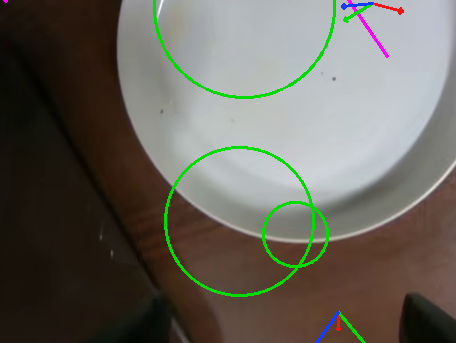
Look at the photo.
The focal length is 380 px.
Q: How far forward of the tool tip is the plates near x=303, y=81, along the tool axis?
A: about 14.8cm
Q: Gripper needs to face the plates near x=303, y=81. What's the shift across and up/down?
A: right by 1.1cm, up by 2.9cm
